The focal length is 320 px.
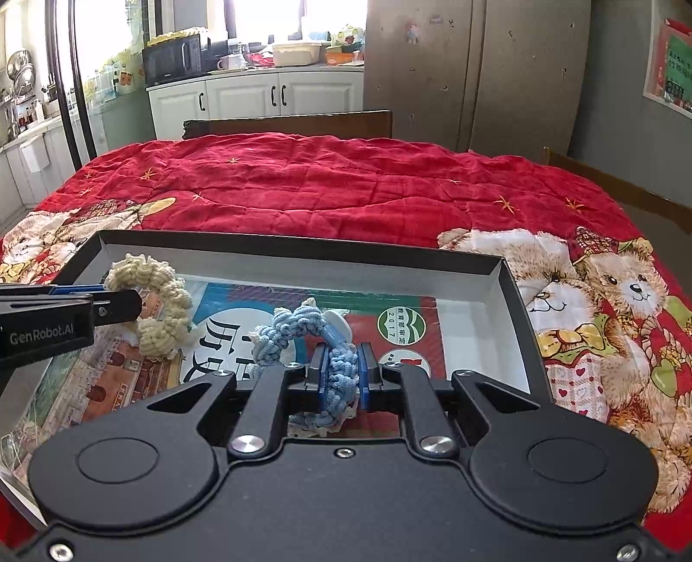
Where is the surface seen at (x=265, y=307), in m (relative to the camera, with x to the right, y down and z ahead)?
(-0.050, 0.022, 0.201)

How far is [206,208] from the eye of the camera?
12.09 inches

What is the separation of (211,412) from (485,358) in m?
0.154

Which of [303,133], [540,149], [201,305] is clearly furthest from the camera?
[540,149]

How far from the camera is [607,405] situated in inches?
5.43

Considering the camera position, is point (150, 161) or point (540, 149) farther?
point (540, 149)

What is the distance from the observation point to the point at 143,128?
169.2cm

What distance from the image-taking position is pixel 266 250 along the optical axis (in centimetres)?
21.0

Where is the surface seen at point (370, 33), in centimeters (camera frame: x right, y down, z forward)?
(9.4, -88.3, 95.0)

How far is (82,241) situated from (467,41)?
4.184 ft

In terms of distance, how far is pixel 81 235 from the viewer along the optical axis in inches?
11.04

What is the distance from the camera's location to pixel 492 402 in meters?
0.075

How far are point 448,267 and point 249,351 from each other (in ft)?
0.438

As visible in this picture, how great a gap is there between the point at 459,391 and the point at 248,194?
0.307 meters

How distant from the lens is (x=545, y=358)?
17.3cm

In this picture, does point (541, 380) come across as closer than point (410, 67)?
Yes

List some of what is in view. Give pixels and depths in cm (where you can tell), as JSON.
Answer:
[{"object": "blue ring", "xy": [301, 329]}, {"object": "box", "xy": [302, 253], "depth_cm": 20.8}]

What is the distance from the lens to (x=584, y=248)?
264 millimetres
